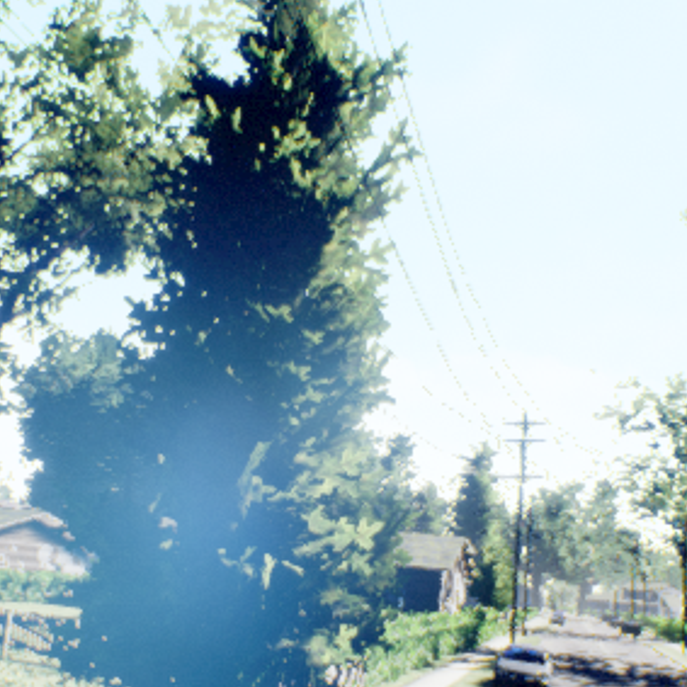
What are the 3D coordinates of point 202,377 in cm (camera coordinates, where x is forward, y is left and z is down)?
(1385, 258, 67)

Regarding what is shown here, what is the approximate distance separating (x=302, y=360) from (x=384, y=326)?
6.71 feet

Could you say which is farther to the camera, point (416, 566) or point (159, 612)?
point (416, 566)

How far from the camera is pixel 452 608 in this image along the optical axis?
48.5m

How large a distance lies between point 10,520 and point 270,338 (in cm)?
4148

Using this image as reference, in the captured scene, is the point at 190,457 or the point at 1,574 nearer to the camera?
the point at 190,457

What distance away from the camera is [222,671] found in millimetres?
12923

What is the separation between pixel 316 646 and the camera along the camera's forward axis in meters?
12.9

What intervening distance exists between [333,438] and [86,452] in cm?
4867

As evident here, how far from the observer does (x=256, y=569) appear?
477 inches

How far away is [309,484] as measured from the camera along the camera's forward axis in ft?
50.1

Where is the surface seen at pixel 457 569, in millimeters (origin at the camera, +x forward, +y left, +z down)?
(50259, -7365, 15048)

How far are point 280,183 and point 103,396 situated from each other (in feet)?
176

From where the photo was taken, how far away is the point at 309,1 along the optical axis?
686 inches

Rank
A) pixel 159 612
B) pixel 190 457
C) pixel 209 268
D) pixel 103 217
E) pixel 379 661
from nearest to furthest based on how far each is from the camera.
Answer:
pixel 159 612
pixel 190 457
pixel 209 268
pixel 379 661
pixel 103 217

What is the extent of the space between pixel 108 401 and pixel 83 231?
34.4 m

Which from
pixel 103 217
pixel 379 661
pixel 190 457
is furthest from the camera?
pixel 103 217

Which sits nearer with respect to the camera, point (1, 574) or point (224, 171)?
point (224, 171)

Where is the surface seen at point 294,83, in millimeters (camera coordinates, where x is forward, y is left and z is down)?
(16993, 1099, -5254)

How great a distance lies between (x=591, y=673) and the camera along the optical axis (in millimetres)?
37638

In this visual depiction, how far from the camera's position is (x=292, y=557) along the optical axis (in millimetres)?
14632

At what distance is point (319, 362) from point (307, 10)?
8.04 m

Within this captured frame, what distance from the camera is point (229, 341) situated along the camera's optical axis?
47.2ft
